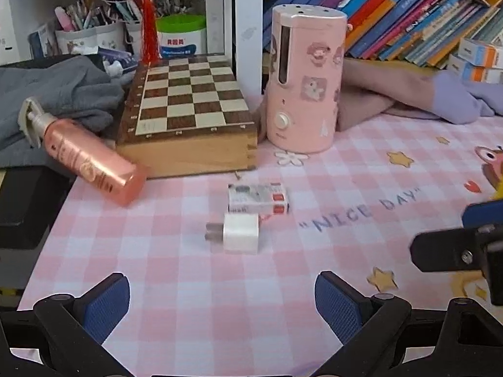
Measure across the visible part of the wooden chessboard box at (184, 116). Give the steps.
Physical span ≈ 14.4 cm
Endpoints: (121, 122), (249, 110)
Apparent span = √((249 - 121)² + (122 - 110)²) = 129 px
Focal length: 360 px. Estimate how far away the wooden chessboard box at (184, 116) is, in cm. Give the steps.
Distance = focal length × physical span / apparent span = 360 × 14.4 / 129 = 40.2 cm
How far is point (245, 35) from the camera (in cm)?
49.7
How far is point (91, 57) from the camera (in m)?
0.546
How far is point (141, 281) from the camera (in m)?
0.277
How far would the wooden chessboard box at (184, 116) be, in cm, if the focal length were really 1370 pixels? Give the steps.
Distance = focal length × physical span / apparent span = 1370 × 14.4 / 129 = 152.9 cm
